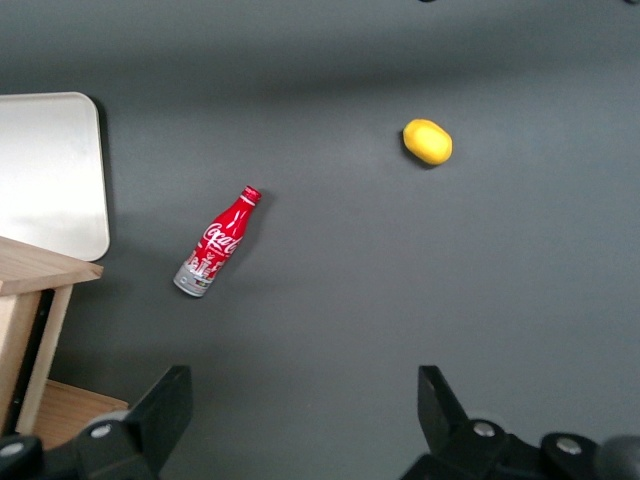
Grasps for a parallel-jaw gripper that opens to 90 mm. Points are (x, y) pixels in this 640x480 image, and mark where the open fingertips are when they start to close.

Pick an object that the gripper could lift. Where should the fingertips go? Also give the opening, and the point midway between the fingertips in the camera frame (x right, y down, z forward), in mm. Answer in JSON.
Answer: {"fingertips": [[204, 226], [241, 251]], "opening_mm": 73, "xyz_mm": [-164, -2, 622]}

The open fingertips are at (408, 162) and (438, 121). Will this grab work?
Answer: Yes

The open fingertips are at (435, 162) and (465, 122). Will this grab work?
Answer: No

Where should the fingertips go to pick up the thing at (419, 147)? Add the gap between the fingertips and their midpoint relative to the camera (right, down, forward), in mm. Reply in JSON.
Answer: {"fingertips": [[400, 150], [449, 133]], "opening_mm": 85, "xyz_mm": [162, -160, 624]}

